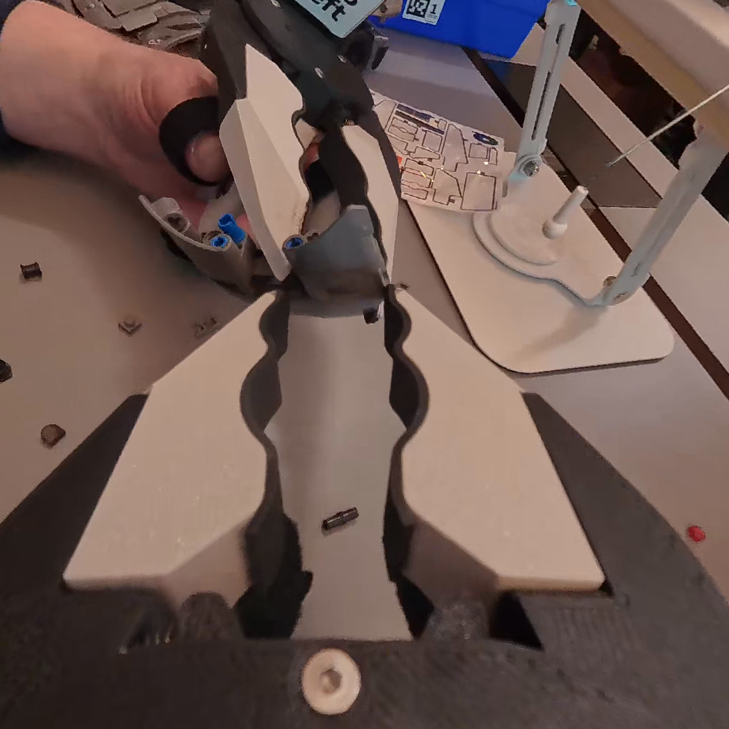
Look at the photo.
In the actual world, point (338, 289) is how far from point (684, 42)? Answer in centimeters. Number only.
18.8

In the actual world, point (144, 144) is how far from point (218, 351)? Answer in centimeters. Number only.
19.5

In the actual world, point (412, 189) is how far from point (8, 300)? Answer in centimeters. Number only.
27.7

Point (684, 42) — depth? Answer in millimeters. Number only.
206

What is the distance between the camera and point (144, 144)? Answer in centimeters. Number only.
24.1

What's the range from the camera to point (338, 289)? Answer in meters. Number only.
0.145

